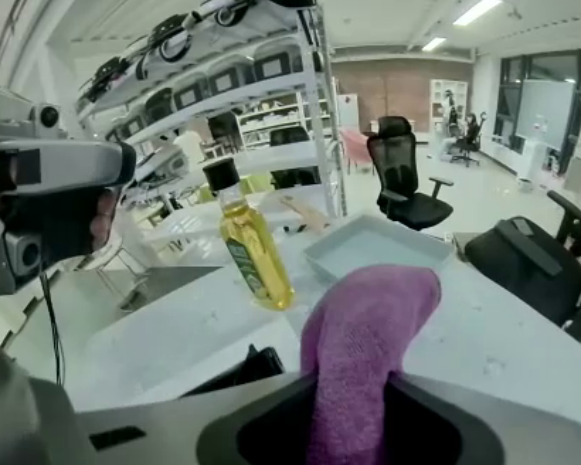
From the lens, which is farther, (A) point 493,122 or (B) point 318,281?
(A) point 493,122

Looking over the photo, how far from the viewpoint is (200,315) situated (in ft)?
1.11

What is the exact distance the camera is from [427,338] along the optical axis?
0.19 m

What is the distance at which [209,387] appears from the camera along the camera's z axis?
0.474ft

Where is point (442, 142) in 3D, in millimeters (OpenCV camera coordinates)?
(3014, -2039, 3655)

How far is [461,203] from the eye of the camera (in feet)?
7.11

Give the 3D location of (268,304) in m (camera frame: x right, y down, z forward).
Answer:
(-0.034, 0.099, 0.298)

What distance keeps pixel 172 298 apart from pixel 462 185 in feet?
12.04

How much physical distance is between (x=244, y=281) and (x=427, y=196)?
6.203 ft

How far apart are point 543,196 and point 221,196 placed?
409.0 cm

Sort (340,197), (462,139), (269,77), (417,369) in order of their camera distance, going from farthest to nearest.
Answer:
(462,139)
(340,197)
(269,77)
(417,369)

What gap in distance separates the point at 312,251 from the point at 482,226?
7.710ft

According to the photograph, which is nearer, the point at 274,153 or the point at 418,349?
the point at 418,349

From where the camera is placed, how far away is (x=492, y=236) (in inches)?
25.33

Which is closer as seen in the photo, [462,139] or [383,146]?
[383,146]

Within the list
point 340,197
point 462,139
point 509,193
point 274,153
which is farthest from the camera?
point 462,139

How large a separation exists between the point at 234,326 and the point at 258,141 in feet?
22.70

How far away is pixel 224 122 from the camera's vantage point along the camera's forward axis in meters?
6.60

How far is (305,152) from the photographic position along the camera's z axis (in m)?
1.29

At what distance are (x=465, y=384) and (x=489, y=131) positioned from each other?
6290mm

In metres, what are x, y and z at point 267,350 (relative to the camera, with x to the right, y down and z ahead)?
(-0.022, 0.090, 0.154)

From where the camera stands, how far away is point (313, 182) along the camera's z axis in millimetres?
2061

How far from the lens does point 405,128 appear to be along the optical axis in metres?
1.57
